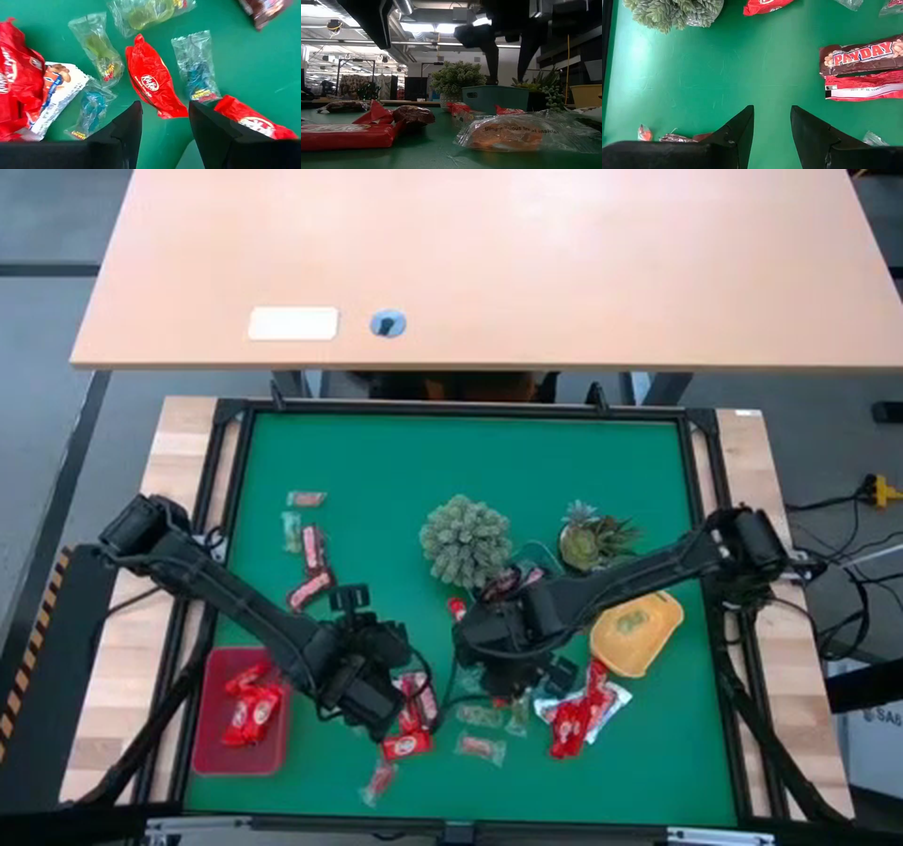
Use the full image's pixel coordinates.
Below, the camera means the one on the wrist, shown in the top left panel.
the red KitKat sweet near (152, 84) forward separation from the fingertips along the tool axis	3.8 centimeters.
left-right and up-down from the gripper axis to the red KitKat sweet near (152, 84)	0.8 centimeters left, 0.5 centimeters up.
